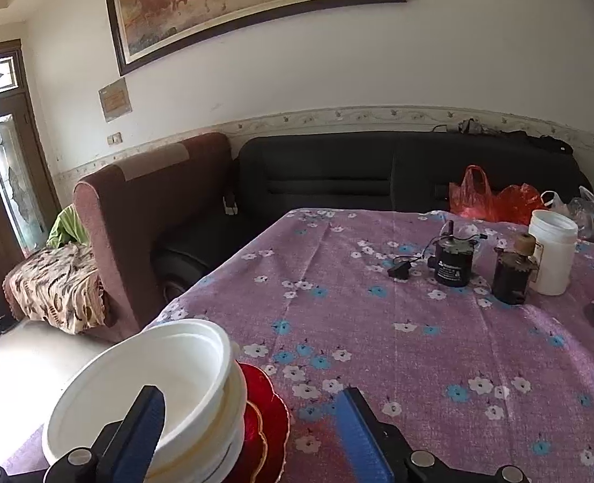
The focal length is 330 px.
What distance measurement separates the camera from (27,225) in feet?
7.598

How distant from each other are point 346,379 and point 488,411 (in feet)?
0.485

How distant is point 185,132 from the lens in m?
2.013

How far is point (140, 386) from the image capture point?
22.8 centimetres

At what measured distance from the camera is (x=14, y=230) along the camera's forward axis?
7.130 ft

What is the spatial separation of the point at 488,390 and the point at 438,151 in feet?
4.244

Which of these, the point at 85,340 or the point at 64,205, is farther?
the point at 64,205

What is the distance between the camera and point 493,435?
0.213 m

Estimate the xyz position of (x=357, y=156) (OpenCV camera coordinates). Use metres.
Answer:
(0.286, -0.403, 1.496)

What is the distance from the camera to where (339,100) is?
1644 millimetres

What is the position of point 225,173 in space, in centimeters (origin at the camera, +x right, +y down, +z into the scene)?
(-39.4, -39.8, 183.5)

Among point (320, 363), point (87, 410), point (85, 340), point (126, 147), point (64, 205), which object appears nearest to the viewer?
point (87, 410)

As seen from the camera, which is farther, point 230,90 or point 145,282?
point 230,90

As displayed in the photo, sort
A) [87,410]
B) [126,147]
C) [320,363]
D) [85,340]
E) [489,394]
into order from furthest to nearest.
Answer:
1. [126,147]
2. [85,340]
3. [320,363]
4. [489,394]
5. [87,410]

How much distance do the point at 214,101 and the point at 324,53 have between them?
0.730 meters

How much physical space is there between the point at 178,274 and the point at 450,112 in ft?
5.029

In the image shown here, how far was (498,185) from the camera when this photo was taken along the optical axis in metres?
1.221

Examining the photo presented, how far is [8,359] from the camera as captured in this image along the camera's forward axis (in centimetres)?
145.0

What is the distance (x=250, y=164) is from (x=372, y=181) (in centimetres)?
62.4

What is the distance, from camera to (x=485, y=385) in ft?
0.878

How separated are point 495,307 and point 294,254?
339 millimetres

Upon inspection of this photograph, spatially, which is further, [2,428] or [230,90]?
[230,90]

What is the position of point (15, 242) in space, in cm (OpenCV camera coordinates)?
(-247.3, -13.3, 216.1)
